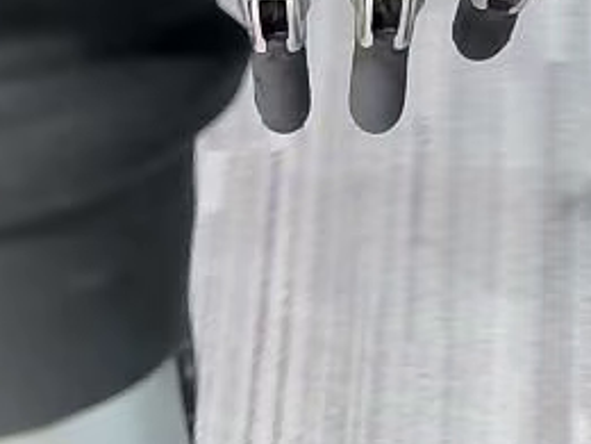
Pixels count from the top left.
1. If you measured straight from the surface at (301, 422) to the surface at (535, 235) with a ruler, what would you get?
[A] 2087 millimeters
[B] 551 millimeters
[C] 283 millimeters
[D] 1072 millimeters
C
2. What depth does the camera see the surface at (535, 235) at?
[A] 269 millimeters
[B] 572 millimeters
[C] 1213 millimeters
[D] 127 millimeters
B
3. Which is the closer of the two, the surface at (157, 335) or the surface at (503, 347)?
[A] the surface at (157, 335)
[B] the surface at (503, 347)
A
